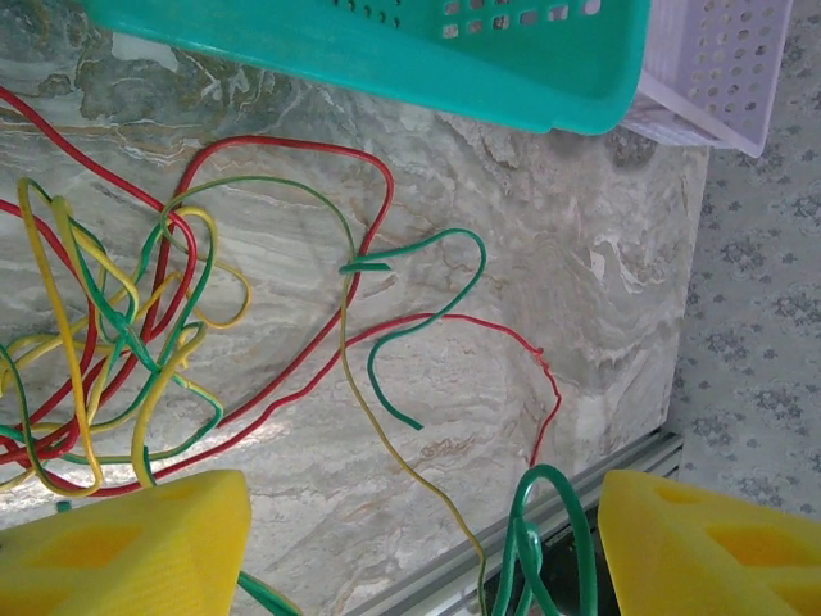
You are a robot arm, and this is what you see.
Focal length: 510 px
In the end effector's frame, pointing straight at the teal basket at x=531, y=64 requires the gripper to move up.
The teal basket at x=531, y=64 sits 20.0 centimeters from the gripper's fingertips.
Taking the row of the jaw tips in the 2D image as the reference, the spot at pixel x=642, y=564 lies below it.
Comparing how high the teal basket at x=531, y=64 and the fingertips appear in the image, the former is higher.
